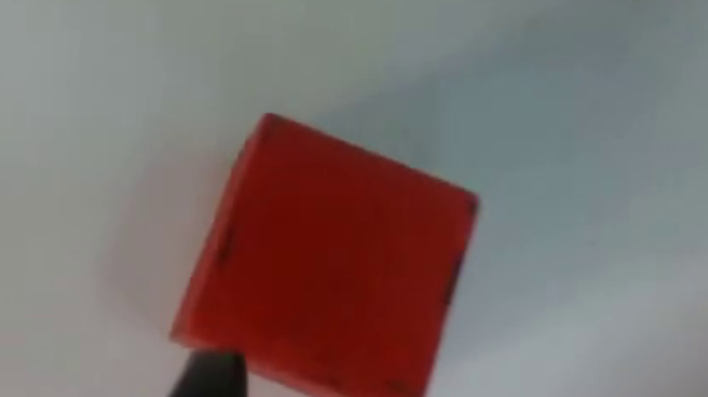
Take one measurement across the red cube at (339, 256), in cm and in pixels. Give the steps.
True size ≈ 5.0 cm
Edges: (290, 386), (378, 156)
Size in pixels = √((378 − 290)² + (386 − 156)²) = 246 px
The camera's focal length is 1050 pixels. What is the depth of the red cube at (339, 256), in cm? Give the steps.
Depth = focal length × true size / size in pixels = 1050 × 5.0 / 246 = 21.3 cm
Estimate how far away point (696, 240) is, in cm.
27.8
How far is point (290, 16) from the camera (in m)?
0.277
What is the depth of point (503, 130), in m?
0.277
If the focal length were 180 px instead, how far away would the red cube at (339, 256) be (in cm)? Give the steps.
Depth = focal length × true size / size in pixels = 180 × 5.0 / 246 = 3.7 cm
